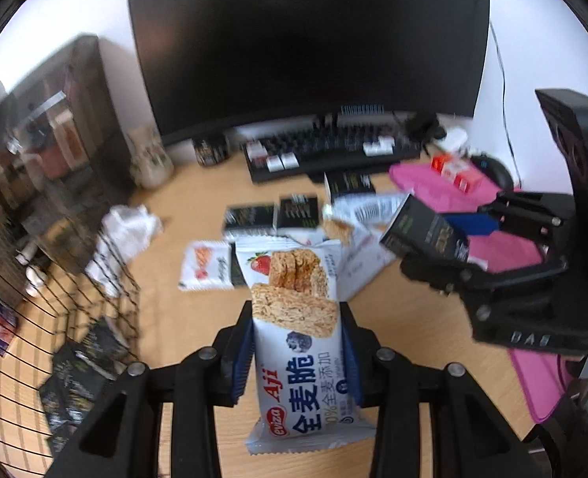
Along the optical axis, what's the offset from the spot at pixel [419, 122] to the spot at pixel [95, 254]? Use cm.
Around -16.9 cm

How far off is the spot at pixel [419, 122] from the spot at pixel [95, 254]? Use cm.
Around 63.9 cm

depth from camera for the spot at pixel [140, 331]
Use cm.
Around 20.1 cm

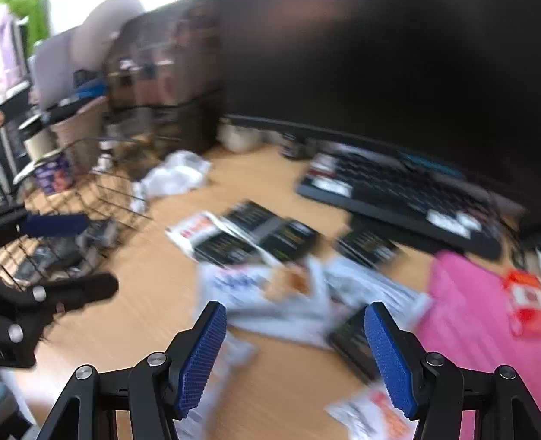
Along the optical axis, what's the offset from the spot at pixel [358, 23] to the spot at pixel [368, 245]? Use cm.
Around 7.8 cm

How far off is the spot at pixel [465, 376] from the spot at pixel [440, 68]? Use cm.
Around 24.9 cm

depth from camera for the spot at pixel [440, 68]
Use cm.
Around 18.2 cm

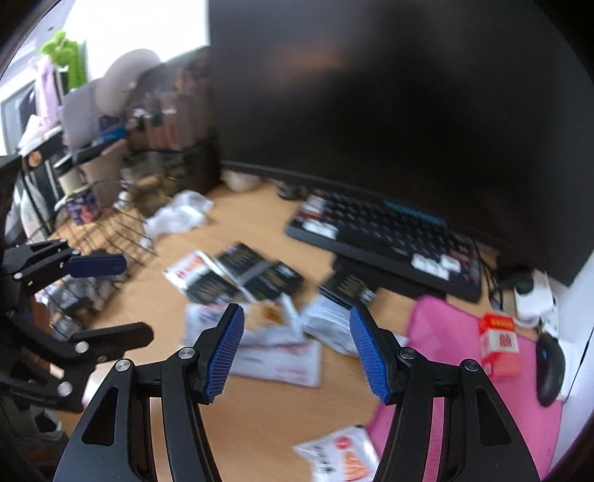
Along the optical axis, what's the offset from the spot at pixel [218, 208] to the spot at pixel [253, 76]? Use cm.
Around -21.6 cm

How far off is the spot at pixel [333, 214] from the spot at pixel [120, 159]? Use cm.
Around 53.5 cm

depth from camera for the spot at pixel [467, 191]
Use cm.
Around 17.4 cm

